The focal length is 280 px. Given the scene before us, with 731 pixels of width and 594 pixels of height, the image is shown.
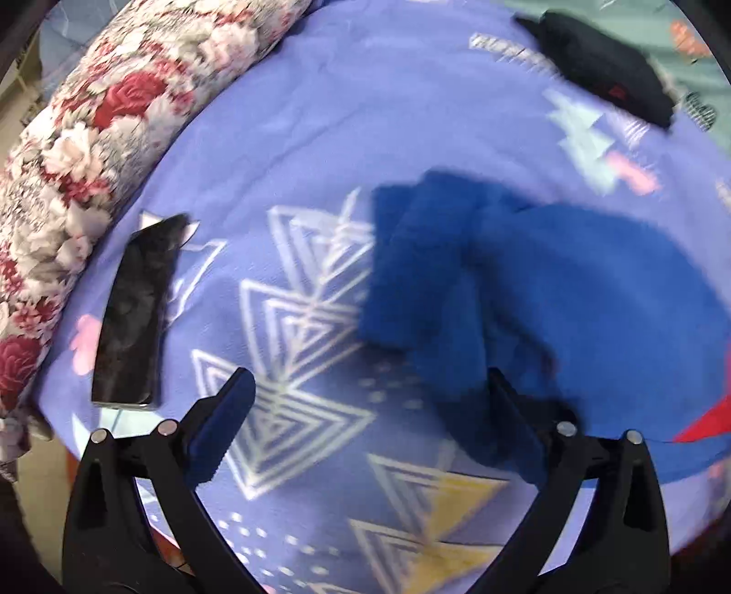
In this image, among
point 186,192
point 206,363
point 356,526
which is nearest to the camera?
point 356,526

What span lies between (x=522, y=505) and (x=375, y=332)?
0.117m

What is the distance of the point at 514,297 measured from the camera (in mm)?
104

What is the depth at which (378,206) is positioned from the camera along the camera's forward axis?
0.443ft

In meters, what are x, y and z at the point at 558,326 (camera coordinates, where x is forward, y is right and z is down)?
(0.099, 0.084, 0.016)

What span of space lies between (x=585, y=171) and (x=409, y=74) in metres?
0.197

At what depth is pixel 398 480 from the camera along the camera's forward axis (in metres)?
0.104

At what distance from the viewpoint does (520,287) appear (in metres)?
0.104

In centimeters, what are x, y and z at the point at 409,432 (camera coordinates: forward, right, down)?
(11.7, 2.0, 6.5)

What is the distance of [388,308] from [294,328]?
0.058m

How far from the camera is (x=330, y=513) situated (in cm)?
9.6

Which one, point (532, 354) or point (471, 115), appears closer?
point (532, 354)

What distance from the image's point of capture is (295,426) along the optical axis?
0.390 feet

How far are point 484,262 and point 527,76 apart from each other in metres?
0.303

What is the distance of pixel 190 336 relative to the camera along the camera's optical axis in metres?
0.141

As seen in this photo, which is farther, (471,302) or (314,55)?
(314,55)

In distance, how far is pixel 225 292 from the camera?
15.4 centimetres
